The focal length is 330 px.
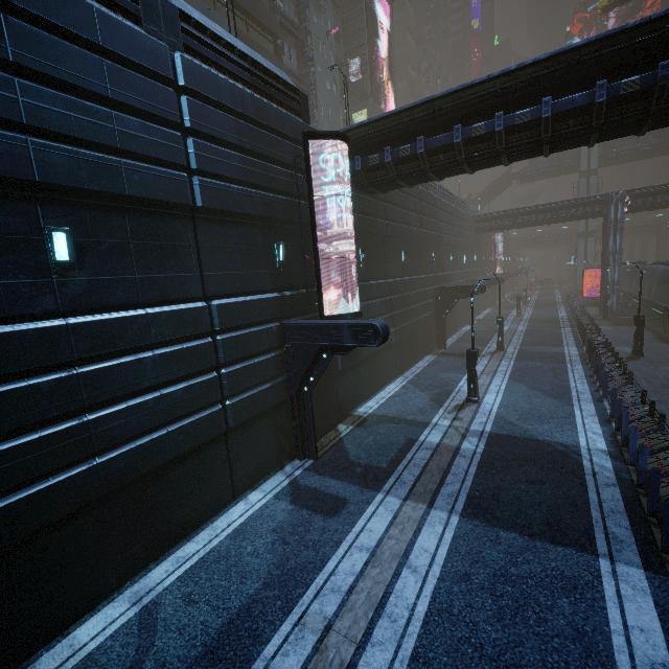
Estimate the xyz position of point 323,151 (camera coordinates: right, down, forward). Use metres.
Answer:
(-0.43, -7.19, 13.10)

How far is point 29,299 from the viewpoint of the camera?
5.93 meters

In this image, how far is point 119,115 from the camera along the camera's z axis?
6914 millimetres

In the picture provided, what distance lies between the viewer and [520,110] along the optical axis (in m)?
11.2

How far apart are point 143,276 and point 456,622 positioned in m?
9.32

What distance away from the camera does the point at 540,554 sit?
7230mm

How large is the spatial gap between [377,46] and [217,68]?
53.1 m

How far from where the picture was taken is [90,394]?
655 centimetres

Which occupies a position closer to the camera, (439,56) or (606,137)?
(606,137)

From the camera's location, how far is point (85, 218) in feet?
21.7

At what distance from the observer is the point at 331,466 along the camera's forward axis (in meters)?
11.3

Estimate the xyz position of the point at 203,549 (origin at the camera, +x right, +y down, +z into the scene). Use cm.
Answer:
(-321, 526, 820)

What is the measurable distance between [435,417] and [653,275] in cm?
2980

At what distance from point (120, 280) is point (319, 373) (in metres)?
6.08

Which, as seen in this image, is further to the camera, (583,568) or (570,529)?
(570,529)

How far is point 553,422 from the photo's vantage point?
1302cm

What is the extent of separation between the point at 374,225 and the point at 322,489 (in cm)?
1260

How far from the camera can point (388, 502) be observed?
930cm

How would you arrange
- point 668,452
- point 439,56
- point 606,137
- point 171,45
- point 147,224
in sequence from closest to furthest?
point 147,224
point 171,45
point 668,452
point 606,137
point 439,56

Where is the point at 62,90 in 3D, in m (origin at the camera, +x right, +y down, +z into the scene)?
(-5.10, -4.57, 6.27)

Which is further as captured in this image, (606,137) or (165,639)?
(606,137)

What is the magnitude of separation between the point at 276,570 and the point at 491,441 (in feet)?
27.7

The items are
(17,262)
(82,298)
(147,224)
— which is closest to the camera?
(17,262)
